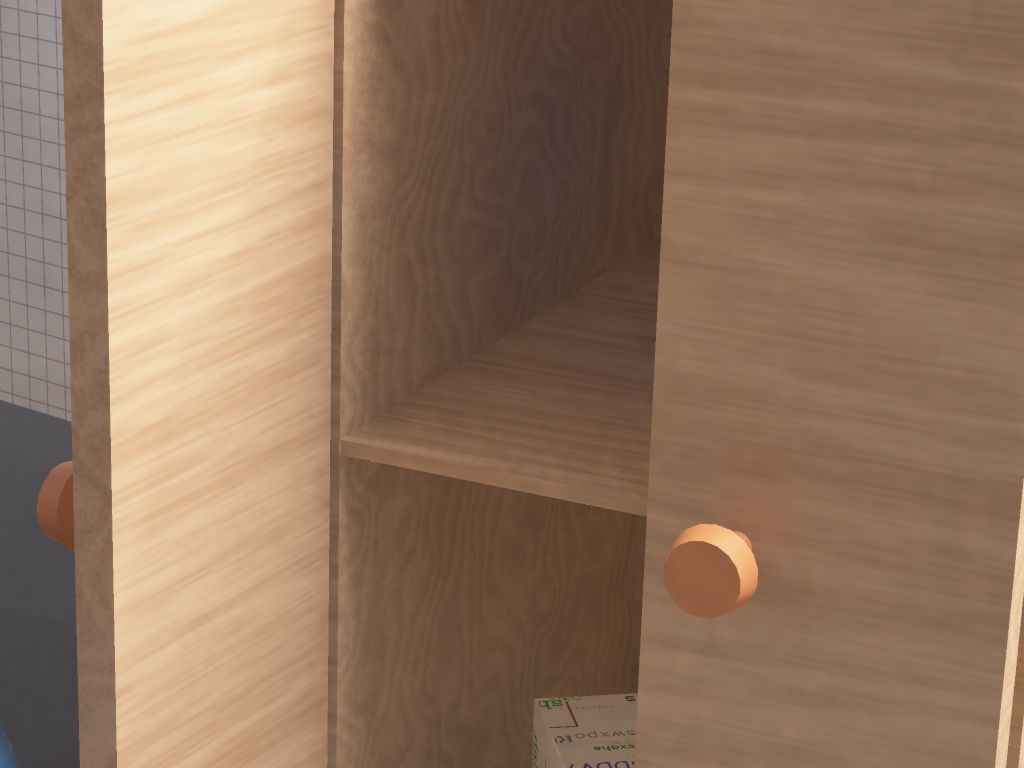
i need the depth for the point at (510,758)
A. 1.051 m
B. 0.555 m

A

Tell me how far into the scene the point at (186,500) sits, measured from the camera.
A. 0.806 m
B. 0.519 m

A

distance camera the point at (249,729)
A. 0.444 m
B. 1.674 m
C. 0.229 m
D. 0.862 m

D

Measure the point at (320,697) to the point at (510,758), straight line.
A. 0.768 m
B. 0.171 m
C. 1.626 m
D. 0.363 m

B

